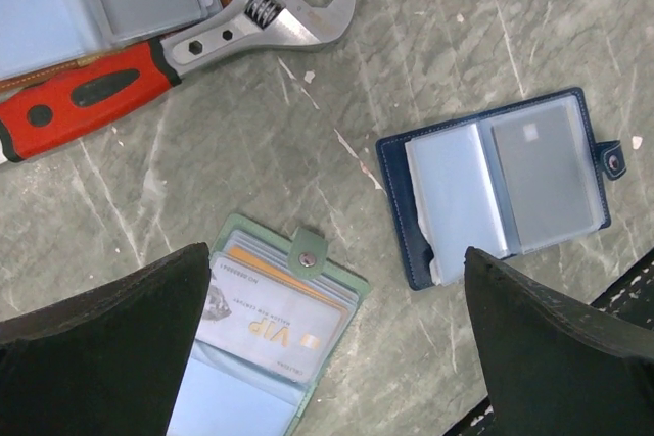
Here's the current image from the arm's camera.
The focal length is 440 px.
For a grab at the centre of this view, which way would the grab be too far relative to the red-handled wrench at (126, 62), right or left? right
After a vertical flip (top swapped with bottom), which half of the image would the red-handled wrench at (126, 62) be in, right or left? left
